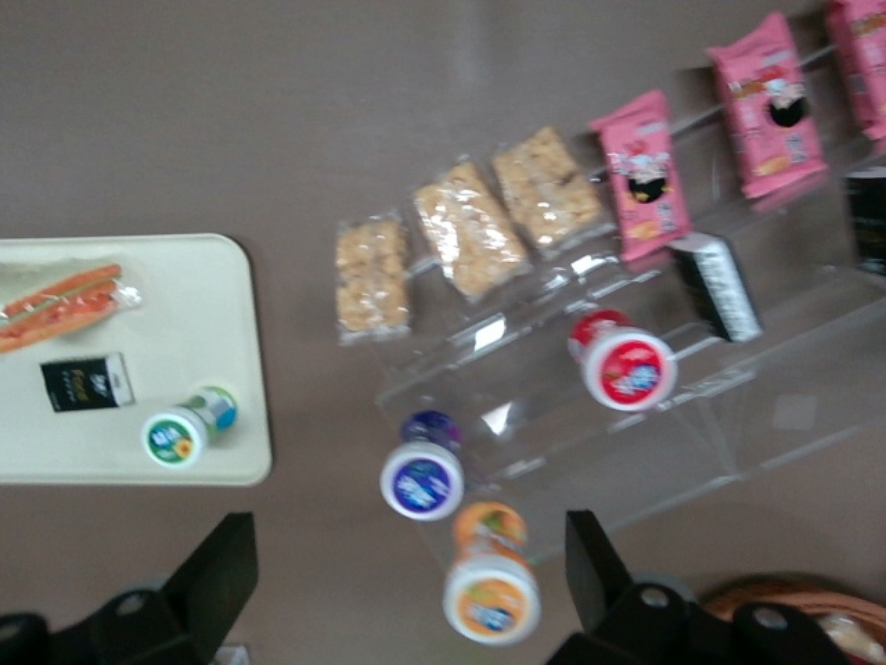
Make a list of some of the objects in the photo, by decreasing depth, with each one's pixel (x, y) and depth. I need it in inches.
- clear acrylic display stand: [535, 441]; 21.4 in
- white tray: [194, 326]; 21.3 in
- black small box: [89, 383]; 21.0 in
- brown wicker basket: [817, 597]; 20.3 in
- packaged sandwich: [371, 298]; 18.5 in
- packaged sandwich: [39, 302]; 18.4 in
- packaged sandwich: [475, 244]; 18.2 in
- packaged sandwich: [544, 190]; 17.7 in
- pink snack package: [651, 208]; 16.7 in
- pink snack package: [762, 90]; 15.7 in
- black small box: [712, 276]; 14.1 in
- orange bottle: [492, 597]; 12.8 in

